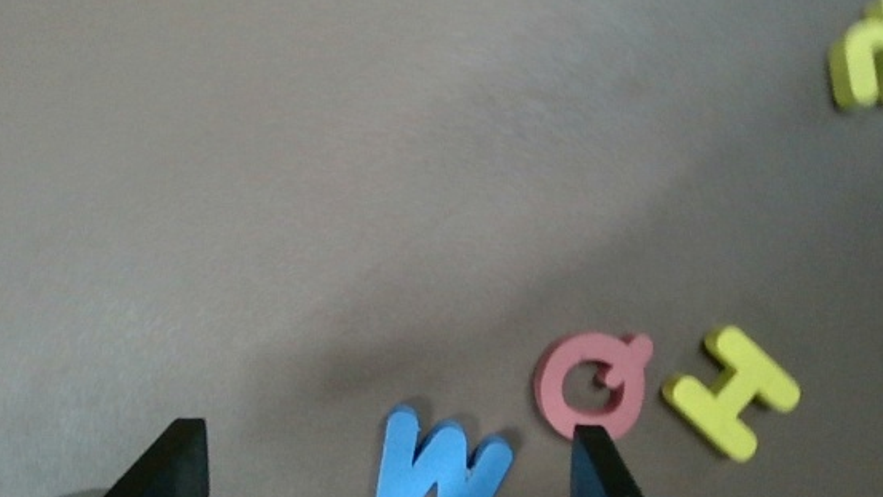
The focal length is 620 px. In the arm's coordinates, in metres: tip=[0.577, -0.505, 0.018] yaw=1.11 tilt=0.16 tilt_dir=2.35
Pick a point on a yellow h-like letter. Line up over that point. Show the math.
Yellow h-like letter: at (874, 63)
Going straight down, the gripper lands at: (391, 435)
Error right in the image ≈ 0.157 m
Error up in the image ≈ 0.113 m
Image right, in the arm's axes = (cos(yaw), sin(yaw)) = (cos(1.11), sin(1.11)) = (0.445, 0.896)
Image up, in the arm's axes = (-sin(yaw), cos(yaw)) = (-0.896, 0.445)
Move = error right × image right + error up × image up = 0.157 × (0.445, 0.896) + 0.113 × (-0.896, 0.445) = (-0.031, 0.191) m
Target = tip + move = (0.577, -0.505) + (-0.031, 0.191) = (0.546, -0.314) m
Length of the move = √((-0.031)² + 0.191²) = 0.193 m
Already lined up (within 0.02 m)? 0.193 ≥ 0.02, so no
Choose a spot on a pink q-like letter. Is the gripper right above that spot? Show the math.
Pink q-like letter: at (621, 358)
Going straight down, the gripper lands at: (391, 435)
Error right in the image ≈ 0.070 m
Error up in the image ≈ 0.021 m
Image right, in the arm's axes = (cos(yaw), sin(yaw)) = (cos(1.11), sin(1.11)) = (0.445, 0.896)
Image up, in the arm's axes = (-sin(yaw), cos(yaw)) = (-0.896, 0.445)
Move = error right × image right + error up × image up = 0.070 × (0.445, 0.896) + 0.021 × (-0.896, 0.445) = (0.012, 0.072) m
Target = tip + move = (0.577, -0.505) + (0.012, 0.072) = (0.589, -0.433) m
Length of the move = √(0.012² + 0.072²) = 0.073 m
Lined up (within 0.02 m)? 0.073 ≥ 0.02, so no
